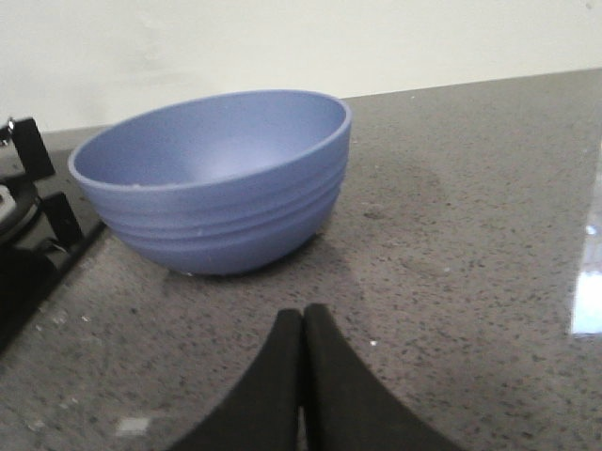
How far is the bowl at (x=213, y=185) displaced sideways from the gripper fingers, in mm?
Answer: 36 mm to the left
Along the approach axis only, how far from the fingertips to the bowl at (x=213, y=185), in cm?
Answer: 7.8 cm
